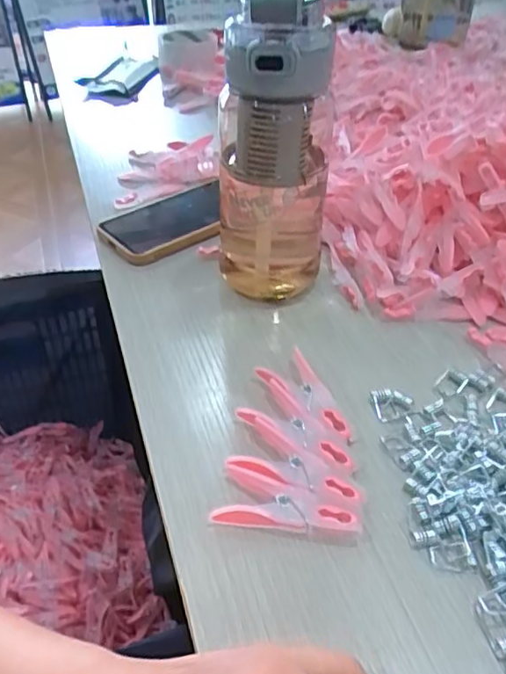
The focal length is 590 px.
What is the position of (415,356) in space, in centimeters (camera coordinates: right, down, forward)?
(11.5, 1.4, 41.9)

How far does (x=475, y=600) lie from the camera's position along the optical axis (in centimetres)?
29.0

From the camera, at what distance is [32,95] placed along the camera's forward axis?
252.8cm

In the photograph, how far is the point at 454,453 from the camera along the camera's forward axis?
0.350 m

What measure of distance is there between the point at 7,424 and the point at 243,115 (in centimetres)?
96.0

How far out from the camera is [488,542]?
30.7 cm

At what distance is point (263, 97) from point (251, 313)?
0.164 meters

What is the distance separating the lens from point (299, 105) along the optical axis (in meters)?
0.378

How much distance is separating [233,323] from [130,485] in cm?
65.2

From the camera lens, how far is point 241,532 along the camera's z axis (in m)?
0.315

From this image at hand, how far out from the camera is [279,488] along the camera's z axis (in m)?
0.328

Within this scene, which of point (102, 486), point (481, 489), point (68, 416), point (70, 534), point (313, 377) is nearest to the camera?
point (481, 489)

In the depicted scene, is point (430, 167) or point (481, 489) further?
point (430, 167)

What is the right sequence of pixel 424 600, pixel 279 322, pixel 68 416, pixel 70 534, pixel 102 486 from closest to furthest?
pixel 424 600 < pixel 279 322 < pixel 70 534 < pixel 102 486 < pixel 68 416

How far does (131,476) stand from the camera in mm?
1057

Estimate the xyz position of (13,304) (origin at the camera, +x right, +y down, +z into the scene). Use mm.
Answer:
(-422, -57, 1022)

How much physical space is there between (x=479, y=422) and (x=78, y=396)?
968 millimetres

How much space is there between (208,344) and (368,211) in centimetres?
19.2

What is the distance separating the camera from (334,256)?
0.509 m

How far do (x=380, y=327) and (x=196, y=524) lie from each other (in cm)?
21.1

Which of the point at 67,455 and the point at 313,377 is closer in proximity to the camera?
the point at 313,377

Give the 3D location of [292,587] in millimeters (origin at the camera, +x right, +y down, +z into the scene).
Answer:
(20, 127, 297)

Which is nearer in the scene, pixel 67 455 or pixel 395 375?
pixel 395 375
